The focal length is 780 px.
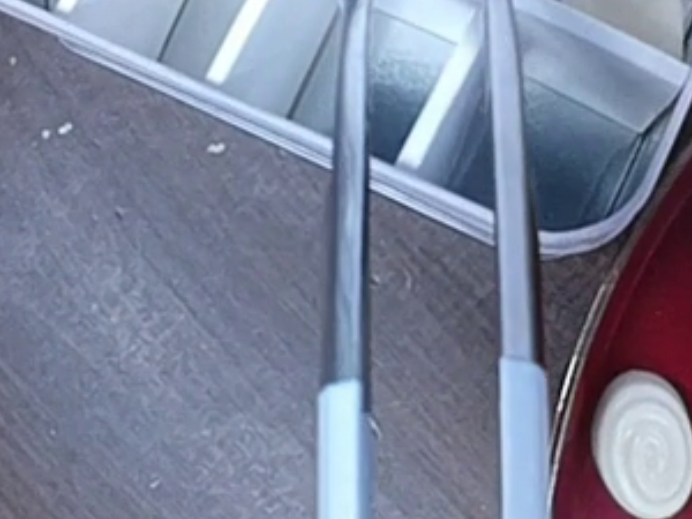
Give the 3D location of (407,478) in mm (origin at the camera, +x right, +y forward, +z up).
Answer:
(16, 205, -59)

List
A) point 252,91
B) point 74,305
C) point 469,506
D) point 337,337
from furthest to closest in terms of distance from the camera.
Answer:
point 74,305 → point 469,506 → point 252,91 → point 337,337

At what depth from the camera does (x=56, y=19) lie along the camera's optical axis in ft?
0.54

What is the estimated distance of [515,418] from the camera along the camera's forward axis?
0.08 metres

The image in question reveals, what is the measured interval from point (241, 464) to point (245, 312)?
0.140 feet

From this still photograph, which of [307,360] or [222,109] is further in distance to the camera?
[307,360]

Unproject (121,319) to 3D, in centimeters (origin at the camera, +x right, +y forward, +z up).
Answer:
(-6.5, 22.1, -1.7)

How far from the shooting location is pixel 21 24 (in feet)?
0.76

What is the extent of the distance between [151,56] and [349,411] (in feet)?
0.52

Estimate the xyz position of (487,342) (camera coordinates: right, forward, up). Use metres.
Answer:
(0.037, 0.202, -0.022)

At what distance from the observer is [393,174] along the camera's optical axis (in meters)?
0.15

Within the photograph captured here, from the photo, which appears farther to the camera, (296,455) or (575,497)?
(296,455)

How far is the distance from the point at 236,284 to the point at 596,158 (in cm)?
10.2

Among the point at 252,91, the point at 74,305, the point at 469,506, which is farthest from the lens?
the point at 74,305

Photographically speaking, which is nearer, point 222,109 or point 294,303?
point 222,109

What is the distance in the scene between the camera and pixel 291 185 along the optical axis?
213 mm

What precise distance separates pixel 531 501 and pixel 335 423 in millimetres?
21

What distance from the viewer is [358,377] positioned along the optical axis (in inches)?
3.09

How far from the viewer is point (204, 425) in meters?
0.22

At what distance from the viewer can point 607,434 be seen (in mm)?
181

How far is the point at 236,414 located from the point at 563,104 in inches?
4.78

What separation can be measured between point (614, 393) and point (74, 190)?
0.533 feet

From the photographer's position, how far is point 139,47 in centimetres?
20.2
